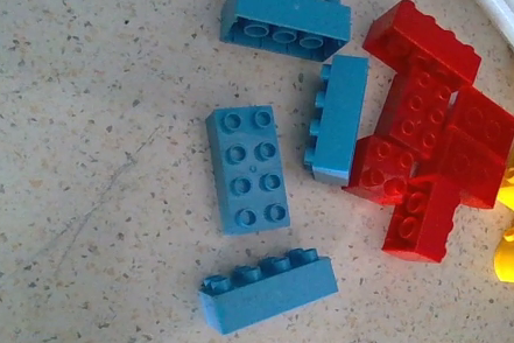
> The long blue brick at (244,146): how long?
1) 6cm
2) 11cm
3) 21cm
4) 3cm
1
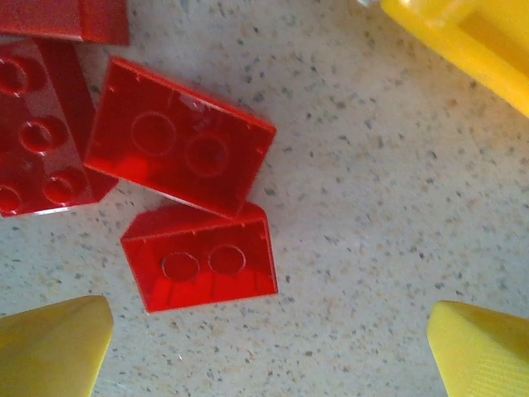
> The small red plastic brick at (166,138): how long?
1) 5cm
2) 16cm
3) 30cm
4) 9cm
1
